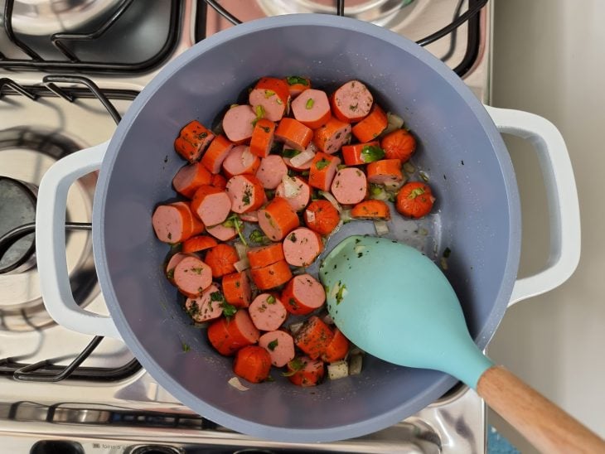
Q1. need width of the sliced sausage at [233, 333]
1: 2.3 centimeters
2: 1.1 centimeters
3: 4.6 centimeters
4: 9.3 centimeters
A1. 1

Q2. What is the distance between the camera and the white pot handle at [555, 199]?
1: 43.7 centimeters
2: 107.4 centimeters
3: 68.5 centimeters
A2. 1

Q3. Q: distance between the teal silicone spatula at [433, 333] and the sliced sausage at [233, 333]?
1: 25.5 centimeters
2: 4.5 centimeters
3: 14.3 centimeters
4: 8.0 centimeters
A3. 3

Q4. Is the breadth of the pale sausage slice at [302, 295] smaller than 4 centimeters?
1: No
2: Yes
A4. 2

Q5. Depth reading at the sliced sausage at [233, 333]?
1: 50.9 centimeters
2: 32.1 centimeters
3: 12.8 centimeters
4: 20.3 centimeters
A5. 1

